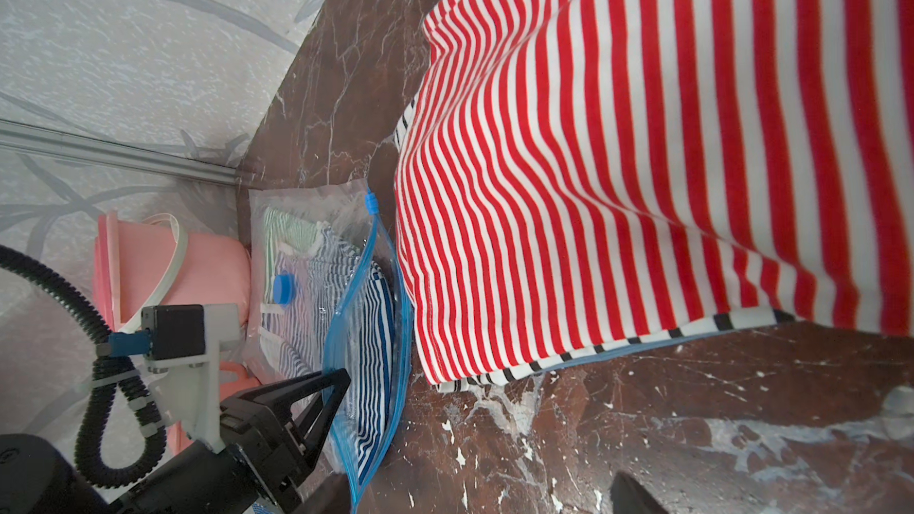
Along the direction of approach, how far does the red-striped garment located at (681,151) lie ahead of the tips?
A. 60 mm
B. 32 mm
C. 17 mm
A. 60 mm
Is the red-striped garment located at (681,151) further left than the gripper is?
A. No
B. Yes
A. No
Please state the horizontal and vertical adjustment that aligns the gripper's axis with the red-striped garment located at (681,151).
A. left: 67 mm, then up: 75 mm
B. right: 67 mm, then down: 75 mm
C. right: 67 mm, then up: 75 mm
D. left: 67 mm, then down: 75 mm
C. right: 67 mm, then up: 75 mm
